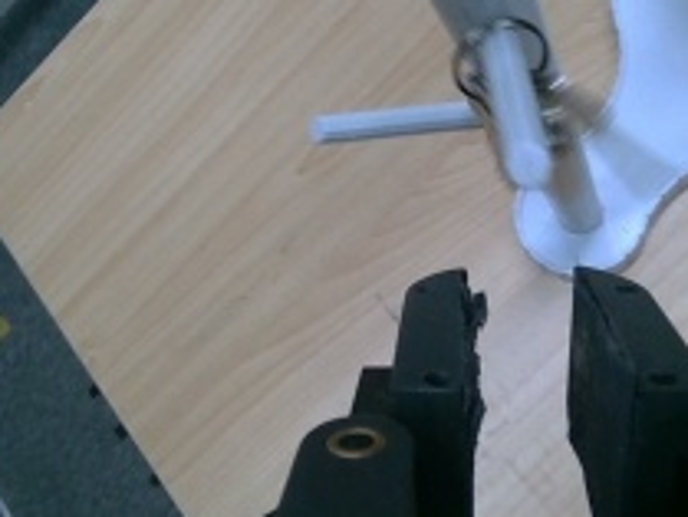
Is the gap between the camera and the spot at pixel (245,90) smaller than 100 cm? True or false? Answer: true
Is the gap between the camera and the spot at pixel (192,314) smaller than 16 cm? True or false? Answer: false
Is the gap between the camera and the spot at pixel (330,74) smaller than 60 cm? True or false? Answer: true
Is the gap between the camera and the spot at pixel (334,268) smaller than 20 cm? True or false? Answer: false
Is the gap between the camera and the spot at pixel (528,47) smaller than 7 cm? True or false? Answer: false
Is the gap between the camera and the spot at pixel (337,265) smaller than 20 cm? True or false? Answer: false
